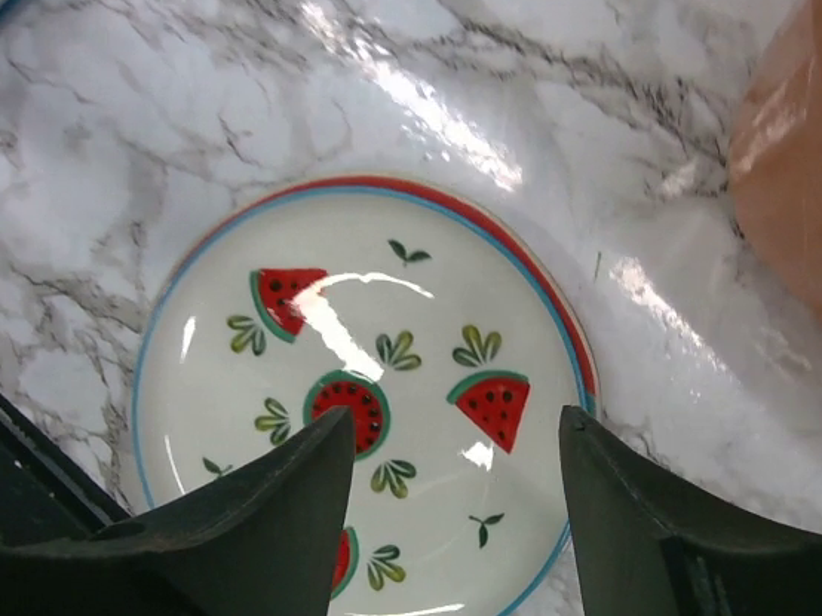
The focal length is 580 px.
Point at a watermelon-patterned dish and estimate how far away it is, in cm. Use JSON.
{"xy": [374, 296], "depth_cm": 25.7}
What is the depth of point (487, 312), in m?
0.25
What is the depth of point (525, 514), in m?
0.25
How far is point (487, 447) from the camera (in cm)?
25.2
